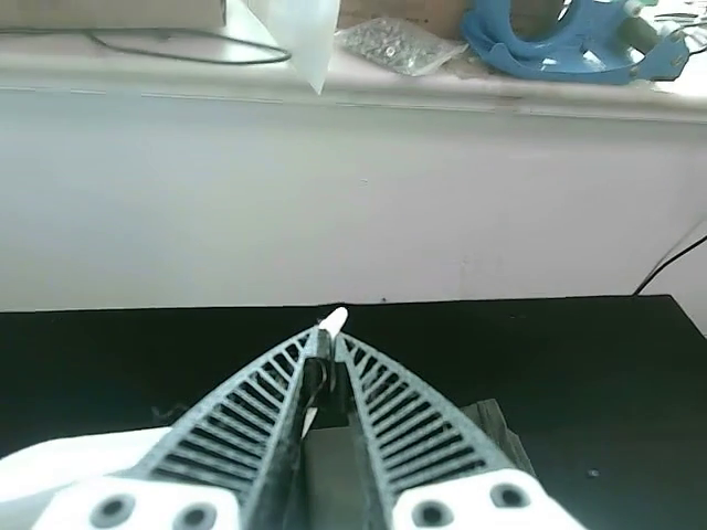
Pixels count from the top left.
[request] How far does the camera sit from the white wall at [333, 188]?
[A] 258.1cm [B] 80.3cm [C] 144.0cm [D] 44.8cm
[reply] [D] 44.8cm
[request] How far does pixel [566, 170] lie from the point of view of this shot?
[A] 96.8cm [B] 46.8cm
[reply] [B] 46.8cm
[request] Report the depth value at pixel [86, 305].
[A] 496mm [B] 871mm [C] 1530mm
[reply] [A] 496mm
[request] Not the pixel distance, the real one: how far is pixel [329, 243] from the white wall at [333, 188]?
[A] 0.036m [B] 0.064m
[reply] [B] 0.064m
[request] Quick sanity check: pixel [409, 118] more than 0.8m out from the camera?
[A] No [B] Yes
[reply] [A] No
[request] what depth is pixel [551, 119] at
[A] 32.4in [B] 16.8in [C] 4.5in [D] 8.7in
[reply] [B] 16.8in
